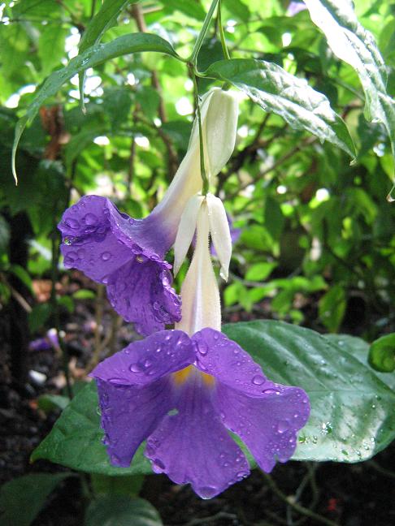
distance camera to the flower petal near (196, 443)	8.7 inches
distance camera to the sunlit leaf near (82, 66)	7.8 inches
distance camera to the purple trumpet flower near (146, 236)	9.4 inches
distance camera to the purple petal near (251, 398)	8.5 inches
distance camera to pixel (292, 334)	11.7 inches
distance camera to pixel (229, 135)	9.4 inches
